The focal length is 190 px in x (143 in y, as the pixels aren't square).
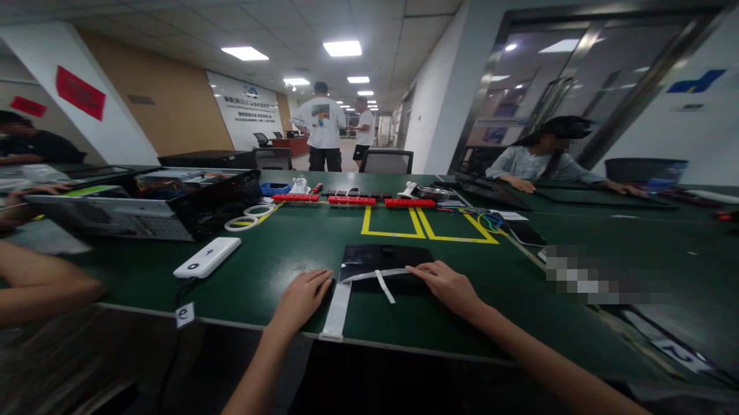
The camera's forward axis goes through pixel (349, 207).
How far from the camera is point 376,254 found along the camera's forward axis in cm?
46.8

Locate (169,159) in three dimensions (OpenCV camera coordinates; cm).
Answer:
(-105.8, -37.8, 108.8)

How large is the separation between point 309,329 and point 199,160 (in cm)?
133.5

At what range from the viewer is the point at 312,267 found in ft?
1.434

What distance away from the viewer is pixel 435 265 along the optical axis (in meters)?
0.347

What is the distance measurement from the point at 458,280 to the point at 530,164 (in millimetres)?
1549

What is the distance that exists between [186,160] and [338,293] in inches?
53.35

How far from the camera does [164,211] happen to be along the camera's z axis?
45.1cm

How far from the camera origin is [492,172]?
1265 mm

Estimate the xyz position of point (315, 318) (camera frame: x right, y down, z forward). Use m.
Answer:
(-0.058, 0.255, 0.320)

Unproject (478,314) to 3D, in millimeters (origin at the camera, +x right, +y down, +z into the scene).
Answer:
(199, 220, 287)

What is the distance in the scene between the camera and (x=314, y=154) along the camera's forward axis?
2753 millimetres

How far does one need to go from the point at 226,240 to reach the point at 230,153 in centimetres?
100.9

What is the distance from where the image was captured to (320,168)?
9.935ft

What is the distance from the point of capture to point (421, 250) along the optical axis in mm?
470

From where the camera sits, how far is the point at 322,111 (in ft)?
7.678
